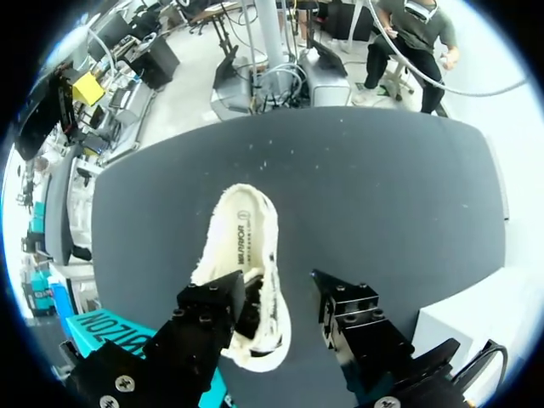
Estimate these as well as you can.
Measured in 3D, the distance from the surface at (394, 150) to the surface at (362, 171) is 3.2 in.
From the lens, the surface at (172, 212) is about 10.7 in away.
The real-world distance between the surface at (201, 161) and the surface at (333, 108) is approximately 9.6 in.
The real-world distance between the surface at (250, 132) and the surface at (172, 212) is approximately 7.5 in.
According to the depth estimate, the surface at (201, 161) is 10.9 in from the camera.
